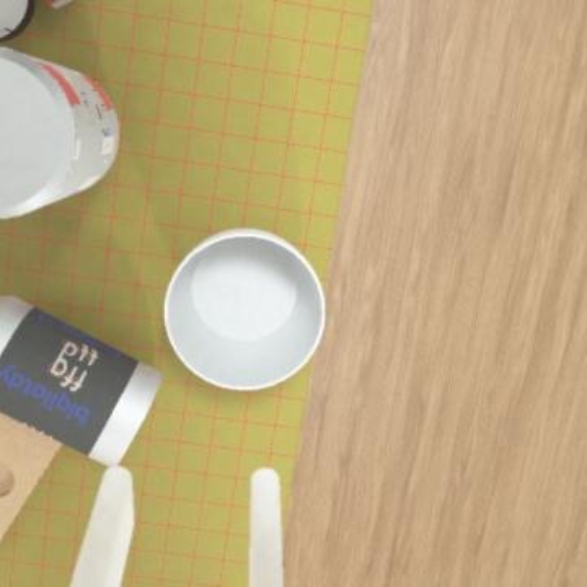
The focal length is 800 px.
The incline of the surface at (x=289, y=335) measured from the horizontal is 75 deg.
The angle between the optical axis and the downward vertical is 12 deg.
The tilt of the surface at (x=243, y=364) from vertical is 9 deg.
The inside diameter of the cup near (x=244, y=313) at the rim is 3.0 inches.
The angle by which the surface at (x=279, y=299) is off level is 0 deg.
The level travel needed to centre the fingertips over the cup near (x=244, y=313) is 1.3 inches.
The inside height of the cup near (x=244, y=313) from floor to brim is 2.2 inches.
